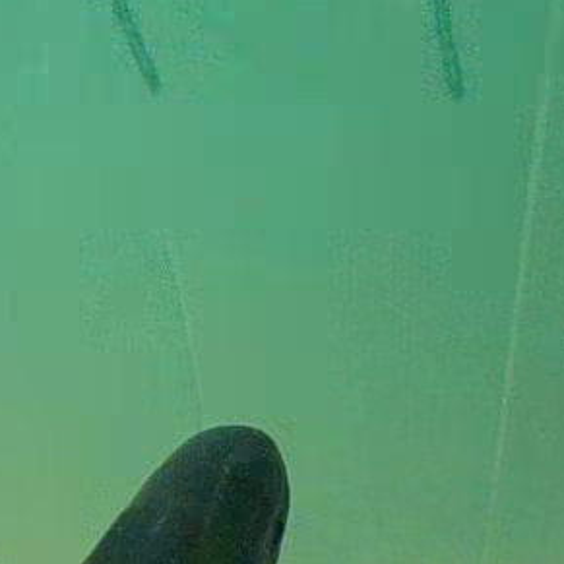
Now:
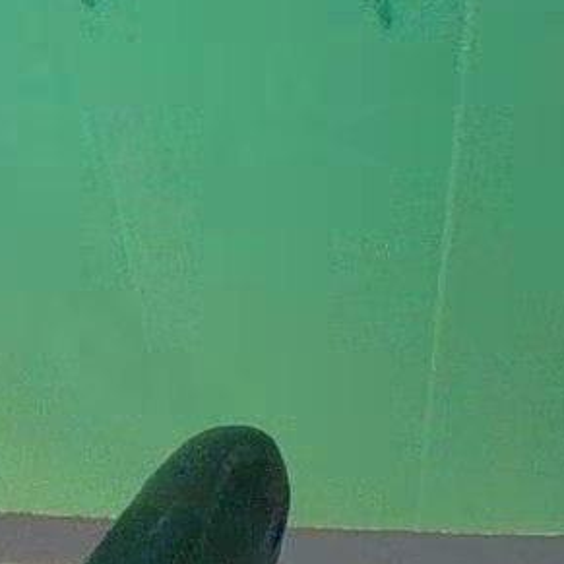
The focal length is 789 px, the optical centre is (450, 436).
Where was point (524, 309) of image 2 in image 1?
out of view
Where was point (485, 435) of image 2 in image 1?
[555, 505]
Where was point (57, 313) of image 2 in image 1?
[115, 382]
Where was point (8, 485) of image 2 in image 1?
[58, 552]
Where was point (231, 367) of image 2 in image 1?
[292, 436]
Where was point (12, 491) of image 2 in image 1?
[62, 558]
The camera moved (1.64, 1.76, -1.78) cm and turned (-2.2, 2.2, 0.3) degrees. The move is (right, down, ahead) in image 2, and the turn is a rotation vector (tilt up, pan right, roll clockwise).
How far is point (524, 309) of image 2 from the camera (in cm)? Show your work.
Same point in image 1: out of view, so can't triangulate
Depth ≈ 32.2 cm
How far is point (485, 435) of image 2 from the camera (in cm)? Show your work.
Same point in image 1: (555, 505)
Lens distortion: small
Without the rotation = (555, 505) rotated by (2.2, -2.2, -0.3) degrees = (524, 474)
Parallax in x = 524 - 485 = 39 px
Pixels from centre = 524 - 450 = 74 px
Depth = (focal length * move right - pixels from centre * move ahead) / parallax = (789 * 1.64 - 74 * (-1.78)) / 39 = (1293.96 - (-131.72)) / 39 = 1425.68 / 39 = 36.6 cm
